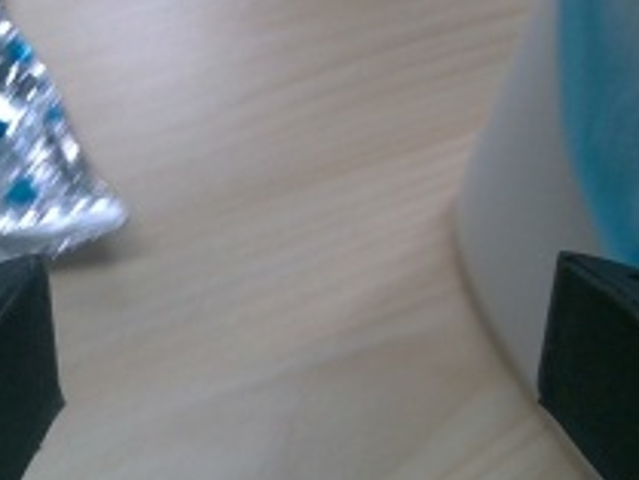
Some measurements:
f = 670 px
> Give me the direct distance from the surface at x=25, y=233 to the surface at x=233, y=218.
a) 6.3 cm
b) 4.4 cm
a)
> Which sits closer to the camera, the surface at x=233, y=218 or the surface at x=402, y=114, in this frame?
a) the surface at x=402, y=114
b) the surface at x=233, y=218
b)
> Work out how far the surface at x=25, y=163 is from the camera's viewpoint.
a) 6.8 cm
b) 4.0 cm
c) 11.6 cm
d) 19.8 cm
d)
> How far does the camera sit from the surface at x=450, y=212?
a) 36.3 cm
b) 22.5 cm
b)
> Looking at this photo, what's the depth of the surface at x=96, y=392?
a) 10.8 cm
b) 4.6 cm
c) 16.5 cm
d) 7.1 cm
c)
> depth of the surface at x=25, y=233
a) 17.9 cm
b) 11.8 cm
a)
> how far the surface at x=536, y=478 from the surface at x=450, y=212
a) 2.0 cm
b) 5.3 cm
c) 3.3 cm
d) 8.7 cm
d)
